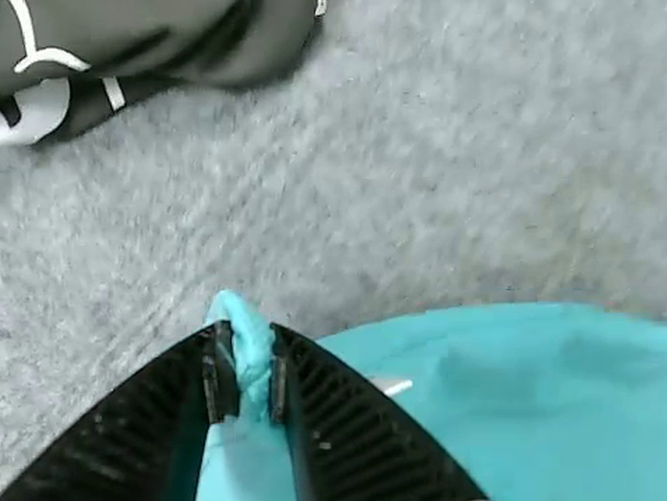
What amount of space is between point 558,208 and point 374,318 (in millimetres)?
87

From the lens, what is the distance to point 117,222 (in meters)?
0.232

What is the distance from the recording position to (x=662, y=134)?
272 mm

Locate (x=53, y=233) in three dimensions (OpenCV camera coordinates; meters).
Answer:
(-0.104, -0.006, 0.228)

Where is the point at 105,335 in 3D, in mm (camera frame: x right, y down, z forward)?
(-85, 32, 232)

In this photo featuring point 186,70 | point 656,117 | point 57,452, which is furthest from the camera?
point 656,117

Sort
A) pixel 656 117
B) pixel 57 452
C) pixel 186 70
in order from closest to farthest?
1. pixel 57 452
2. pixel 186 70
3. pixel 656 117

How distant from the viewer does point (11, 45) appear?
7.20 inches

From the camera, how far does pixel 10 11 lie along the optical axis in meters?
0.180

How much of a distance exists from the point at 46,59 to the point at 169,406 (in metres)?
0.132

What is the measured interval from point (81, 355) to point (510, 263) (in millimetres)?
170

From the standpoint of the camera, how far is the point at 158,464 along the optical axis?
0.089 metres

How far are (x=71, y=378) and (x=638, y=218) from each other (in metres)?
0.232

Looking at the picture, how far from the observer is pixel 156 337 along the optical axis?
0.235 metres

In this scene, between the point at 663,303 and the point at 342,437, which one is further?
the point at 663,303

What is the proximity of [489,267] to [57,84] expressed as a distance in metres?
0.177

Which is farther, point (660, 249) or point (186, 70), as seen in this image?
point (660, 249)

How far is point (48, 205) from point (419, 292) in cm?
14.6

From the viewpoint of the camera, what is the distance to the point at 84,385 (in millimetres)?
231

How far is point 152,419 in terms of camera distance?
99 mm

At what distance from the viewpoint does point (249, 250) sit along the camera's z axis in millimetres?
241

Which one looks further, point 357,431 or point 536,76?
point 536,76

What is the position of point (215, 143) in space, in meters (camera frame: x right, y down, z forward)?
(-0.045, -0.041, 0.238)
